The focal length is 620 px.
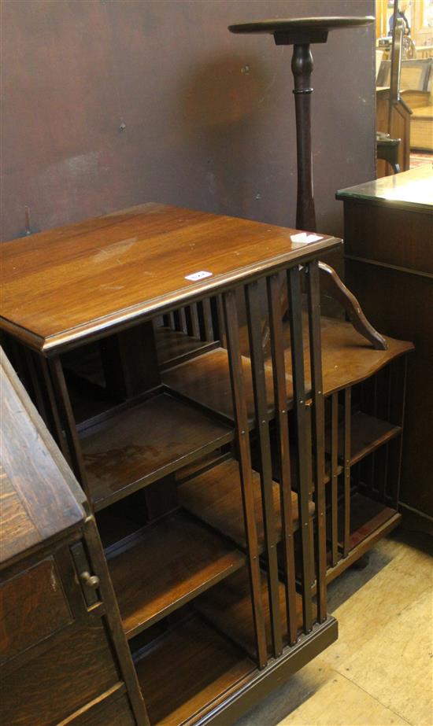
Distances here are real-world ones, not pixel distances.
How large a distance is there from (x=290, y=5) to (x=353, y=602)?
5.78 ft

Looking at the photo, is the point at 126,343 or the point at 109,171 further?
the point at 109,171

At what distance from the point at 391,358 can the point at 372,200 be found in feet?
1.40

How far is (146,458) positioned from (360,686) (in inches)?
36.2

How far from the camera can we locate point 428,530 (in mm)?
1863

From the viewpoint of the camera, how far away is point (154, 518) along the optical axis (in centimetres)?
140

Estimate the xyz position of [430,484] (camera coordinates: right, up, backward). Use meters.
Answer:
(0.63, -0.36, -1.82)

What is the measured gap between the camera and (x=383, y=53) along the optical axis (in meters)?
4.22

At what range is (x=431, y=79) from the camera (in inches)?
193

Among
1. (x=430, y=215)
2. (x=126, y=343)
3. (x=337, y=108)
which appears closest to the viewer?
(x=126, y=343)

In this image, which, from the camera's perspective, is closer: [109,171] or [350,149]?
[109,171]

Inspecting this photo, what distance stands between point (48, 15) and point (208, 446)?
3.32ft

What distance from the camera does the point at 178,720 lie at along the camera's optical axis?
129cm

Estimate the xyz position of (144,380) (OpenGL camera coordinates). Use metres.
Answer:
(-0.15, -0.04, -1.27)

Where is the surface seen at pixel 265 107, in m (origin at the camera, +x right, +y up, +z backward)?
(0.15, 0.77, -1.86)

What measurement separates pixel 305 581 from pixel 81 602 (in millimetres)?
681

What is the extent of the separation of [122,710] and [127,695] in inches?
1.3

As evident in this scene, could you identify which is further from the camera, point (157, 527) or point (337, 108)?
point (337, 108)

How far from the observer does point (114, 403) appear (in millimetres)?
1259

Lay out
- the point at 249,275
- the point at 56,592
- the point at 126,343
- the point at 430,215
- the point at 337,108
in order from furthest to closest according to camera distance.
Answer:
the point at 337,108
the point at 430,215
the point at 126,343
the point at 249,275
the point at 56,592

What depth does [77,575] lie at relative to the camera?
0.86m

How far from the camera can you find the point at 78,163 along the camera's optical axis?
151 cm

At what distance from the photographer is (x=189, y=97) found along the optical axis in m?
1.66
